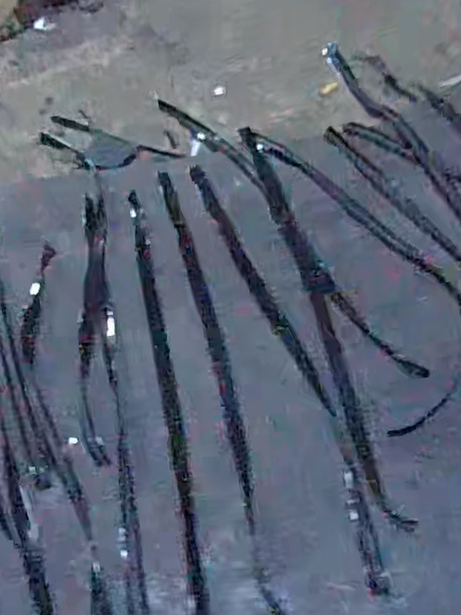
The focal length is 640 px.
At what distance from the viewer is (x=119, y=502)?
20.79 inches

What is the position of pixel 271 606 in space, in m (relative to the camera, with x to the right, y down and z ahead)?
(0.033, 0.240, 0.502)

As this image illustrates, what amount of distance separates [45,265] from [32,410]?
177 mm

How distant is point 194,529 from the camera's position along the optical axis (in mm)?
524

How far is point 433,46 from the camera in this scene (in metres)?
0.90

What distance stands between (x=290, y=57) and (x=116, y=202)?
1.147 feet

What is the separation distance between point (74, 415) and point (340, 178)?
402 millimetres

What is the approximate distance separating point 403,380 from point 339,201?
0.23 metres

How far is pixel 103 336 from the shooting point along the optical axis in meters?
0.62

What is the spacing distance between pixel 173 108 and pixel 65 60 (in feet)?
0.62

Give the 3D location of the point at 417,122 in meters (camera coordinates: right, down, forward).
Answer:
(0.212, -0.212, 0.805)

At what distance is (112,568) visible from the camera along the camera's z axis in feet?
1.65

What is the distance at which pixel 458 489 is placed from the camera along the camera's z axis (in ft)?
1.76

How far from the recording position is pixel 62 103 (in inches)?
33.64

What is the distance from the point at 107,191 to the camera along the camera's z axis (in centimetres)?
74.4

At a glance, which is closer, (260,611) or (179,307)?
(260,611)

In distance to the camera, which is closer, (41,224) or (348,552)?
(348,552)

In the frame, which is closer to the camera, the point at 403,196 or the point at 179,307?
the point at 179,307

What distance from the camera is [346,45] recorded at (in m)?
0.93

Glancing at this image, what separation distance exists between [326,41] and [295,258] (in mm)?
395

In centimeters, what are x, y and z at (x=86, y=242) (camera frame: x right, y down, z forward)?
(-15.8, -7.0, 69.5)

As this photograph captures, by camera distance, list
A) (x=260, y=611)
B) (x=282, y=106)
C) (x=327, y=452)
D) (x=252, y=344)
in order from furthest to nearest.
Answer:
(x=282, y=106) → (x=252, y=344) → (x=327, y=452) → (x=260, y=611)

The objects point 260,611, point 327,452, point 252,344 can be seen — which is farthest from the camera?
point 252,344
